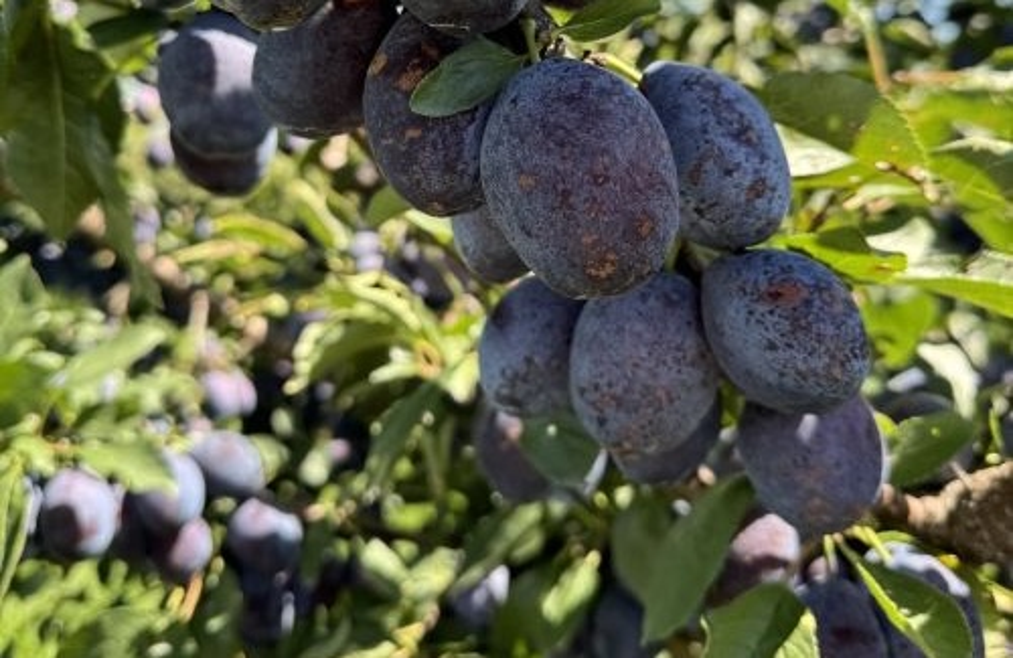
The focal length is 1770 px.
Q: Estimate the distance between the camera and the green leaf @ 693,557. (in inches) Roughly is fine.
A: 16
